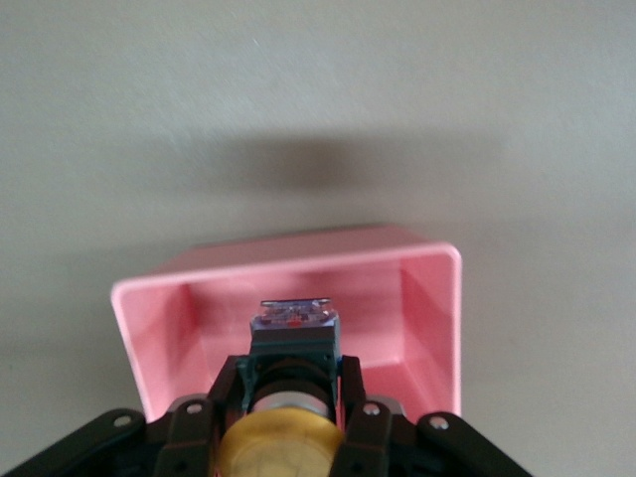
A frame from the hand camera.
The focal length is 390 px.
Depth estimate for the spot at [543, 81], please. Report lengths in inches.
8.6

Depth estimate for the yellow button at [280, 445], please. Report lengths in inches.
3.9

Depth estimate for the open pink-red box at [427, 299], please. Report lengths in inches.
8.2

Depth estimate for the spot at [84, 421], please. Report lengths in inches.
9.9

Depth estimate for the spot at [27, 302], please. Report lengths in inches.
9.0

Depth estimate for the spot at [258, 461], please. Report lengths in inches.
3.8

